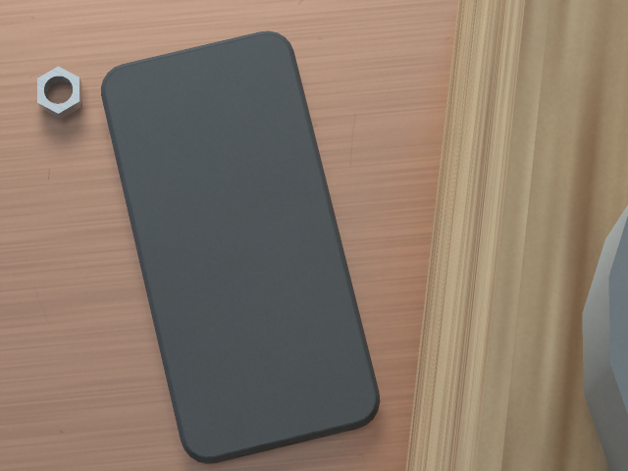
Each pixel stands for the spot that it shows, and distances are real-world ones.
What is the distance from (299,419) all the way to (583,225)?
434mm

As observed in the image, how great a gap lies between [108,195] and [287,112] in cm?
7.4

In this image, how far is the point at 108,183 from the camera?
2.620ft

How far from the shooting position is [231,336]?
0.779 meters

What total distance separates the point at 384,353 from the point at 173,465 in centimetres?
8.8

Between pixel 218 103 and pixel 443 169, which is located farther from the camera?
pixel 218 103

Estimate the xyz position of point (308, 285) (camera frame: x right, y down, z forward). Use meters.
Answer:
(-0.002, 0.018, 0.782)

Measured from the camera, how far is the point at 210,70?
2.620ft

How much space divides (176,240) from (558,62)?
0.445m

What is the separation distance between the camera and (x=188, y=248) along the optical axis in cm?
78.5

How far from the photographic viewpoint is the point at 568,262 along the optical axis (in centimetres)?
34.5

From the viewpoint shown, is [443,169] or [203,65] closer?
[443,169]

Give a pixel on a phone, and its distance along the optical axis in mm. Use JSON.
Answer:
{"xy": [238, 247], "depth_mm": 785}

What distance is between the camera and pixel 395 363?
784mm

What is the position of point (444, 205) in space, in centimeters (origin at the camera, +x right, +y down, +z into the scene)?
(4.1, -0.9, 67.2)

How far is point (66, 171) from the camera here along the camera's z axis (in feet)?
2.624

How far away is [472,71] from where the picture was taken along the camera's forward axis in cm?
56.6
